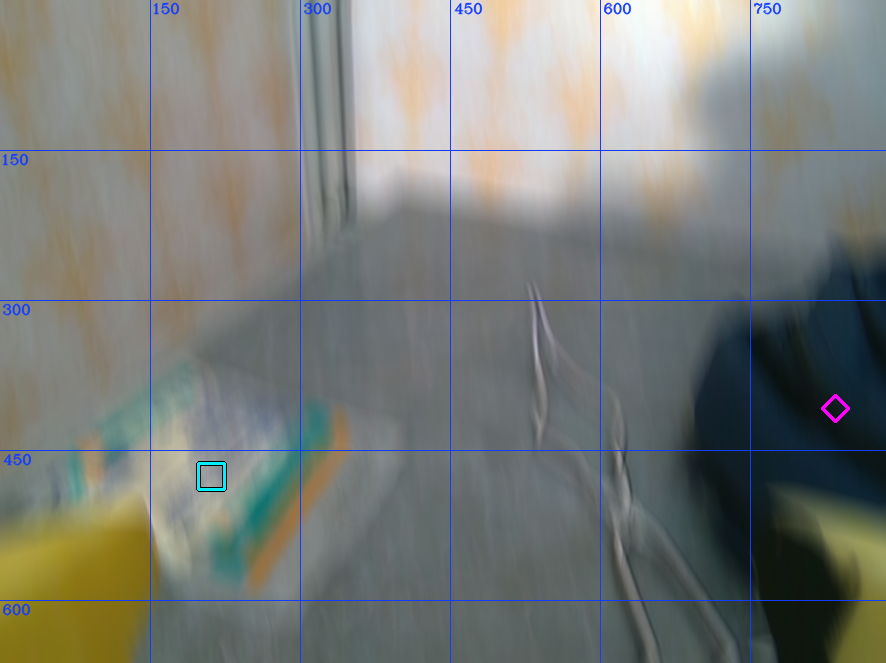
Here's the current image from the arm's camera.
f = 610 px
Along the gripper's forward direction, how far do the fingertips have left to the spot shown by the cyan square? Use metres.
~0.124 m

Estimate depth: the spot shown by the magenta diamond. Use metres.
~0.208 m

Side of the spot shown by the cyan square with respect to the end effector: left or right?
left

